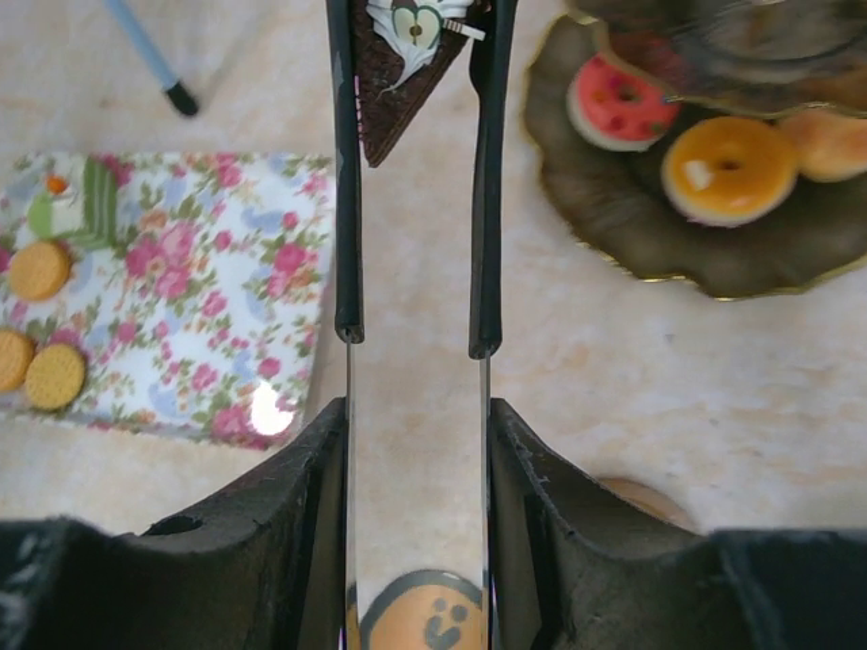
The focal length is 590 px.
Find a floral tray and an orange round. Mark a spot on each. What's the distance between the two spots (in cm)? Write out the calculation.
Floral tray: at (187, 308), depth ≈ 42.8 cm
Orange round: at (41, 263), depth ≈ 45.0 cm
Gap across the image ≈ 12.9 cm
Depth gap = 45.0 - 42.8 = 2.2 cm
Distance = √(gap across the image² + depth gap²) = √(12.9² + 2.2²) = 13.1 cm
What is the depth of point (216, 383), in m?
0.41
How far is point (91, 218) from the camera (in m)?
0.43
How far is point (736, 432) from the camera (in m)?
0.34
